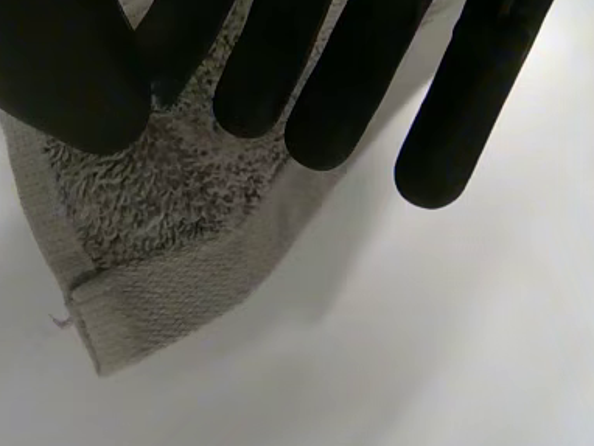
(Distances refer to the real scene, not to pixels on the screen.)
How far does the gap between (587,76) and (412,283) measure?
5.92 inches

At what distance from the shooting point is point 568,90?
0.283 meters

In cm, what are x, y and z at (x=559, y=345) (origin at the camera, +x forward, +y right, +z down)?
(23.1, 9.3, 4.4)

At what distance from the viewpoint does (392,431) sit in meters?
0.195

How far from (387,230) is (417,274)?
0.018 m

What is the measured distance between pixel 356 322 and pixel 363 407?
26 mm

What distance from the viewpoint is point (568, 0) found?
0.306 metres

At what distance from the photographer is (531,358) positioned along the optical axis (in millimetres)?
224

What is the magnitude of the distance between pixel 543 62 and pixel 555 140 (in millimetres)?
41

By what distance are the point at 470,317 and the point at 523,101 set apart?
0.104 metres

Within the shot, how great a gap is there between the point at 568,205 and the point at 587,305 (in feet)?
0.132

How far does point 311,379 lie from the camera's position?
0.623 feet

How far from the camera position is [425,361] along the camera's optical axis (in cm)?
20.8

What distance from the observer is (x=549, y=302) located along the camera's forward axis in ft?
0.771

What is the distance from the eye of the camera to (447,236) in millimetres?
226

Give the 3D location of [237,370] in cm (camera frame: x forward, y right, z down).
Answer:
(18.2, -1.8, 4.3)

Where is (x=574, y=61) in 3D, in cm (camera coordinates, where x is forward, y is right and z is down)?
(29.2, 12.9, -7.6)

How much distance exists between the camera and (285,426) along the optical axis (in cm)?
18.2
